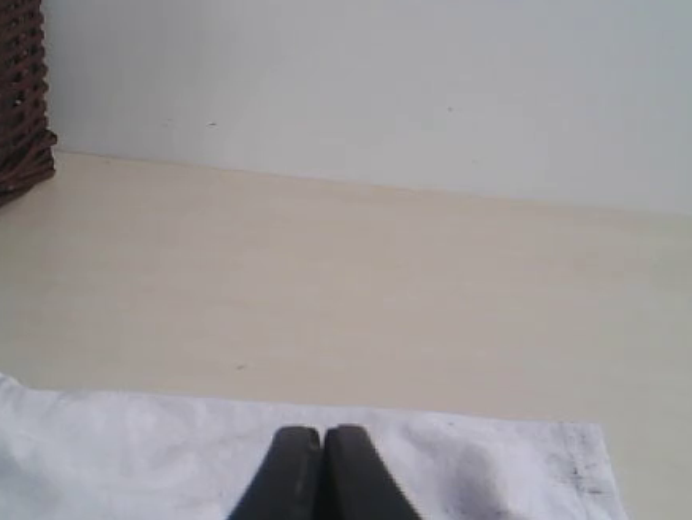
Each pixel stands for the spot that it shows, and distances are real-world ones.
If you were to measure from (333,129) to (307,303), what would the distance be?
0.229m

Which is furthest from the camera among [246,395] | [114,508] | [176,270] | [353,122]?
[353,122]

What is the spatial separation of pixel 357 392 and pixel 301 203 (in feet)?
0.864

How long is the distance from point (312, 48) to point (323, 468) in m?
0.607

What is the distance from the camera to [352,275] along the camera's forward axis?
577 millimetres

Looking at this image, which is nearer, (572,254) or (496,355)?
(496,355)

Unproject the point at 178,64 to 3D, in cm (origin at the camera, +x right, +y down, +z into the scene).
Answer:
(-14.7, -17.2, 68.3)

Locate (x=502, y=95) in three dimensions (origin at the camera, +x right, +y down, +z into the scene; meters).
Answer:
(0.135, -0.142, 0.683)

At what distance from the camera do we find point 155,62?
2.240 ft

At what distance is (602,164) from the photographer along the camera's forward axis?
71.2 cm

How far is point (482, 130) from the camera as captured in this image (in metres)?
0.702

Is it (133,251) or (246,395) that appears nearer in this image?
(246,395)

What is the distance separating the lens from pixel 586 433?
44.5cm

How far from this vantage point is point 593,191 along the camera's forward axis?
72.7 cm

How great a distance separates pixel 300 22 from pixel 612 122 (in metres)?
0.283

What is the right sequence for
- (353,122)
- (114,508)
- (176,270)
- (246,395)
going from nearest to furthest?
(114,508) < (246,395) < (176,270) < (353,122)

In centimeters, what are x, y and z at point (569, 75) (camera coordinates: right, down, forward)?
(18.8, -15.6, 67.1)

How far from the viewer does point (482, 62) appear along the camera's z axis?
669mm

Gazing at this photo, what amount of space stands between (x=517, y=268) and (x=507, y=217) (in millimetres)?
95

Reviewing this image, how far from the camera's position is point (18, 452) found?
356 mm

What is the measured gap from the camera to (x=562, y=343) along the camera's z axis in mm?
525

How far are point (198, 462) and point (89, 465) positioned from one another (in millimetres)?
50
